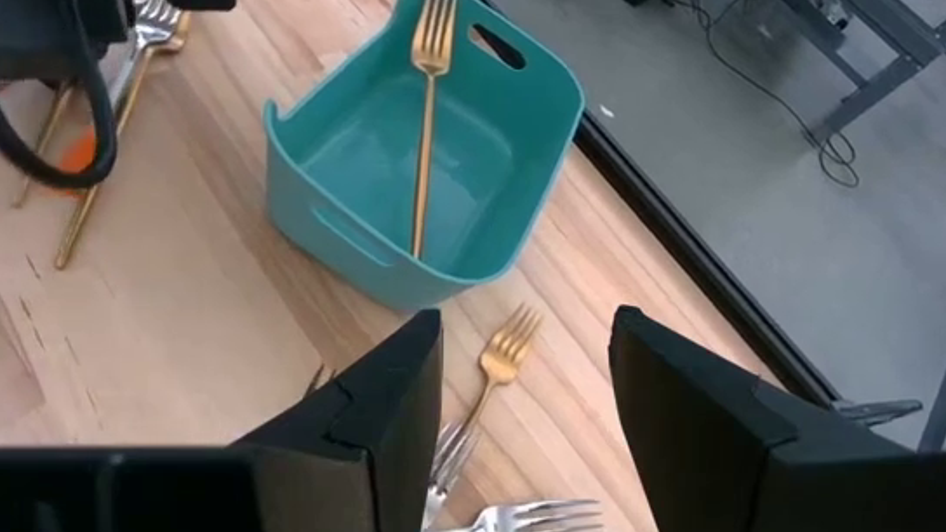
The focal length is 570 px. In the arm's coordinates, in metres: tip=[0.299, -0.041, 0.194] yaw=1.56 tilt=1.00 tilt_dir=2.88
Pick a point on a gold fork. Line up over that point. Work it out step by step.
Gold fork: at (508, 348)
Where the gripper would land: (344, 497)
Offset right in the image ≈ 0.089 m
Offset up in the image ≈ 0.090 m
Image right, in the arm's axes = (cos(yaw), sin(yaw)) = (cos(1.56), sin(1.56)) = (0.011, 1.000)
Image up, in the arm's axes = (-sin(yaw), cos(yaw)) = (-1.000, 0.011)
Move = offset right × image right + offset up × image up = 0.089 × (0.011, 1.000) + 0.090 × (-1.000, 0.011) = (-0.089, 0.090) m
New position = tip + move = (0.299, -0.041) + (-0.089, 0.090) = (0.210, 0.049) m
Length of the move = √((-0.089)² + 0.090²) = 0.127 m
Lined up before moving (within 0.02 m)? 0.127 ≥ 0.02, so no
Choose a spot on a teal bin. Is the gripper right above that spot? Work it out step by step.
Teal bin: at (341, 141)
Where the gripper would land: (344, 497)
Offset right in the image ≈ -0.031 m
Offset up in the image ≈ 0.218 m
Image right, in the arm's axes = (cos(yaw), sin(yaw)) = (cos(1.56), sin(1.56)) = (0.011, 1.000)
Image up, in the arm's axes = (-sin(yaw), cos(yaw)) = (-1.000, 0.011)
Move = offset right × image right + offset up × image up = -0.031 × (0.011, 1.000) + 0.218 × (-1.000, 0.011) = (-0.218, -0.029) m
New position = tip + move = (0.299, -0.041) + (-0.218, -0.029) = (0.081, -0.070) m
Length of the move = √((-0.218)² + (-0.029)²) = 0.220 m
Lined up (within 0.02 m)? 0.220 ≥ 0.02, so no
